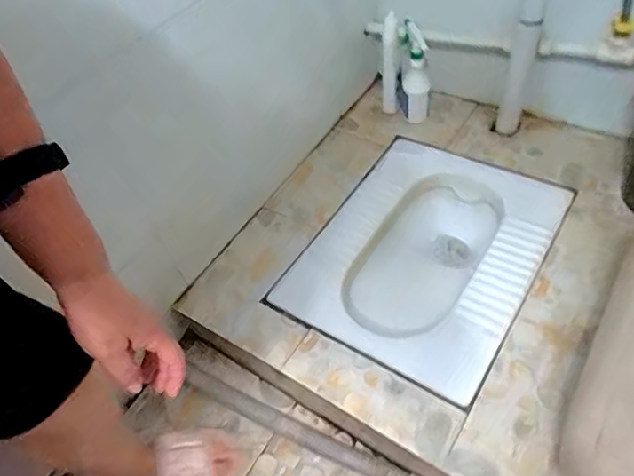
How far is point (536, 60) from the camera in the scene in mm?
1008

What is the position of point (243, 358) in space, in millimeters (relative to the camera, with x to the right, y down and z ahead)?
(-144, 237, 975)

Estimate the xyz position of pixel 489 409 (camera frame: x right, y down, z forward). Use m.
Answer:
(0.265, 0.264, 0.760)

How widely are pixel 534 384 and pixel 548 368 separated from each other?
0.04m

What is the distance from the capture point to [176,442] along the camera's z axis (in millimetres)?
779

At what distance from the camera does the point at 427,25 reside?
3.631 feet

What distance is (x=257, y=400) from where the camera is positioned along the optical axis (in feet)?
3.03

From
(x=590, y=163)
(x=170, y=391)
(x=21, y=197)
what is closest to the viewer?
(x=21, y=197)

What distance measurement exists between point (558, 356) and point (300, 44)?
3.260ft

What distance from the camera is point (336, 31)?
4.131ft

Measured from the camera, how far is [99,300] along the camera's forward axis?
0.38 m

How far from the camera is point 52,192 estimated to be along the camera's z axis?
37.6cm

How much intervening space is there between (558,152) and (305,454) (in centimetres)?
80.4

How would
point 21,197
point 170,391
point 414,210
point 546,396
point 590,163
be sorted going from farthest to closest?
point 414,210 → point 590,163 → point 546,396 → point 170,391 → point 21,197

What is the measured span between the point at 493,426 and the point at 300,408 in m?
0.33

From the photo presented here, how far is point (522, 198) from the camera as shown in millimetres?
1036

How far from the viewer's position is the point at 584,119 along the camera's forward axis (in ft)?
3.54

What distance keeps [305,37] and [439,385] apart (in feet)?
3.16

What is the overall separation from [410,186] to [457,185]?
10.3 centimetres

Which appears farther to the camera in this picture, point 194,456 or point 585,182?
point 585,182

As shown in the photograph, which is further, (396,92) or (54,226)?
(396,92)

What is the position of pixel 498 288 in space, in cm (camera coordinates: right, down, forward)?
(32.8, 9.0, 89.4)

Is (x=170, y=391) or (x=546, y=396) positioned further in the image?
(x=546, y=396)
